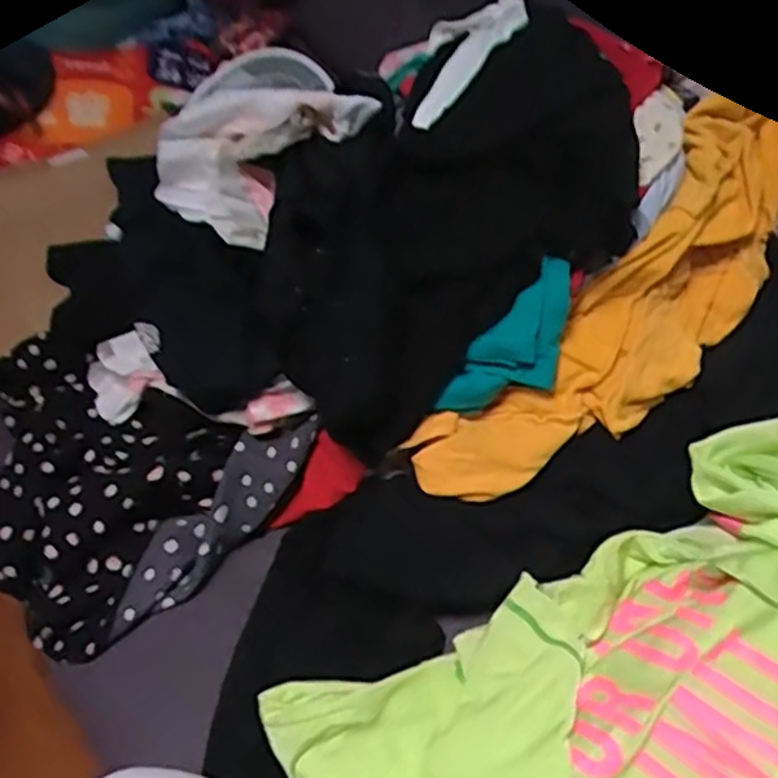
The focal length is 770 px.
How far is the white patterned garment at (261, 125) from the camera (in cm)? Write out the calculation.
Opposite edges: (315, 62), (182, 219)
Actual size ≈ 18.8 cm
Size in the image = √((315 - 182)² + (219 - 62)²) = 206 px
Distance = focal length · actual size / size in the image = 770 · 18.8 / 206 = 70.3 cm
